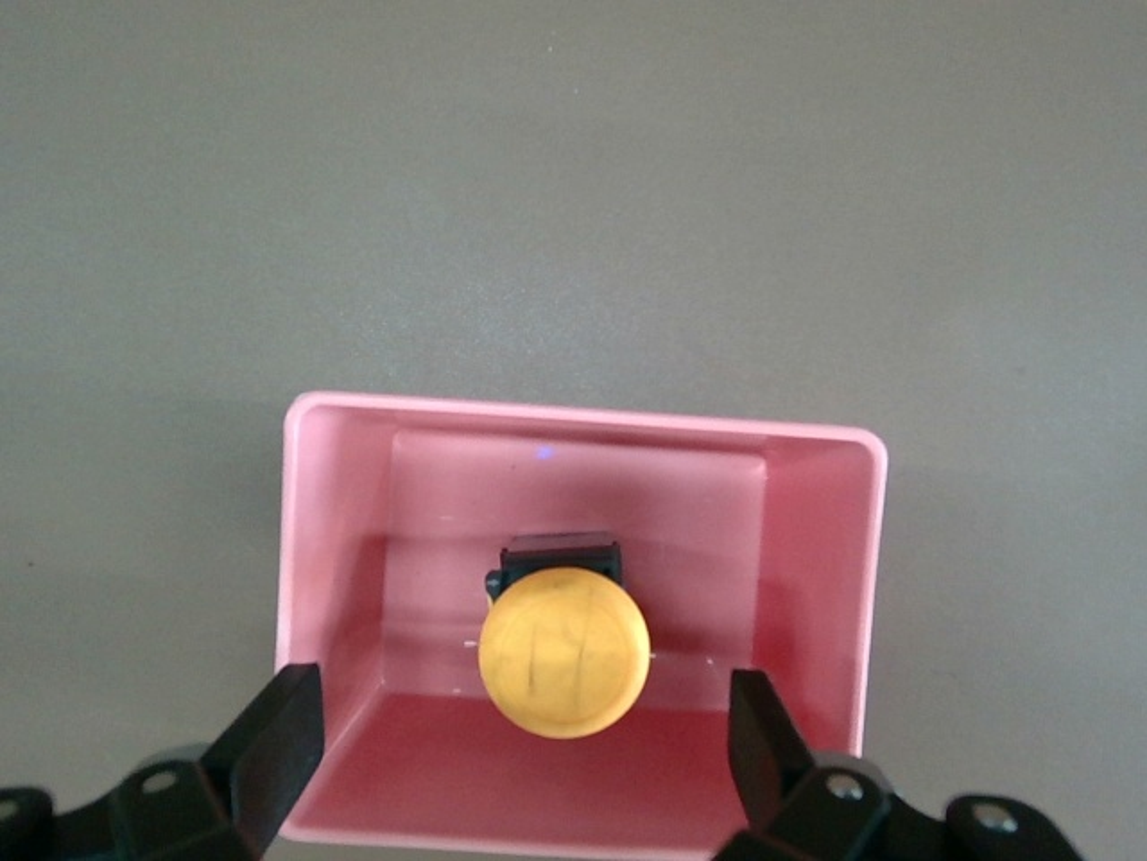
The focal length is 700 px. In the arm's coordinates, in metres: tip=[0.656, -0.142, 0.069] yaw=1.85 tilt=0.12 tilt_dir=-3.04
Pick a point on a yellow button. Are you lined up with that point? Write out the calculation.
Yellow button: pixel (563, 646)
Spot straight below the gripper: (532, 686)
Offset right in the image ≈ 0.008 m
Offset up in the image ≈ 0.013 m
Image right, in the arm's axes = (cos(yaw), sin(yaw)) = (cos(1.85), sin(1.85)) = (-0.276, 0.961)
Image up, in the arm's axes = (-sin(yaw), cos(yaw)) = (-0.961, -0.276)
Move = offset right × image right + offset up × image up = 0.008 × (-0.276, 0.961) + 0.013 × (-0.961, -0.276) = (-0.015, 0.004) m
New position = tip + move = (0.656, -0.142) + (-0.015, 0.004) = (0.641, -0.138) m
Length of the move = √((-0.015)² + 0.004²) = 0.016 m
Lined up (within 0.02 m)? 0.016 < 0.02, so yes
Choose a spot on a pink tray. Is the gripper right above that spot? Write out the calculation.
Pink tray: pixel (742, 521)
Spot straight below the gripper: (532, 686)
Offset right in the image ≈ 0.070 m
Offset up in the image ≈ 0.029 m
Image right, in the arm's axes = (cos(yaw), sin(yaw)) = (cos(1.85), sin(1.85)) = (-0.276, 0.961)
Image up, in the arm's axes = (-sin(yaw), cos(yaw)) = (-0.961, -0.276)
Move = offset right × image right + offset up × image up = 0.070 × (-0.276, 0.961) + 0.029 × (-0.961, -0.276) = (-0.047, 0.059) m
New position = tip + move = (0.656, -0.142) + (-0.047, 0.059) = (0.609, -0.083) m
Length of the move = √((-0.047)² + 0.059²) = 0.075 m
Lined up (within 0.02 m)? 0.075 ≥ 0.02, so no
